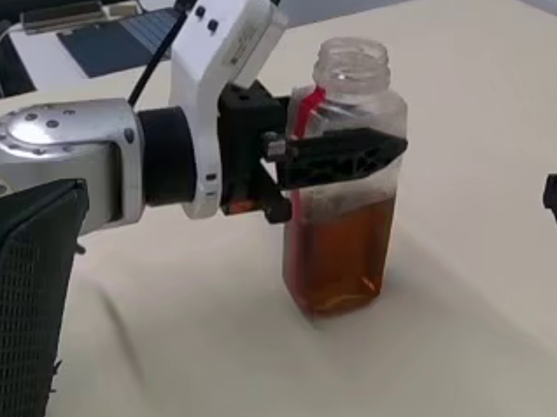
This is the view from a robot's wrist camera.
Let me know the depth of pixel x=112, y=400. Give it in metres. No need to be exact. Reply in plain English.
The camera is separated from pixel x=112, y=400 by 0.36 metres.
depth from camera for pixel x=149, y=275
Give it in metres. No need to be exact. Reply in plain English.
The distance between the lens and pixel x=149, y=275 is 0.43 metres.
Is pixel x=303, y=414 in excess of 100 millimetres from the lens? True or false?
true
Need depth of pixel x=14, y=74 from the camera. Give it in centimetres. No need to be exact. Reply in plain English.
From where the picture was taken, pixel x=14, y=74 is about 92 centimetres away.
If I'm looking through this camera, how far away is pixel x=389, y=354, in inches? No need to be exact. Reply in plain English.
The z-distance from the camera to pixel x=389, y=354 is 15 inches.
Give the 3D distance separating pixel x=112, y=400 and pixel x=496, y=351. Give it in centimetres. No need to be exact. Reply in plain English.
The 3D distance between pixel x=112, y=400 and pixel x=496, y=351 comes to 20 centimetres.
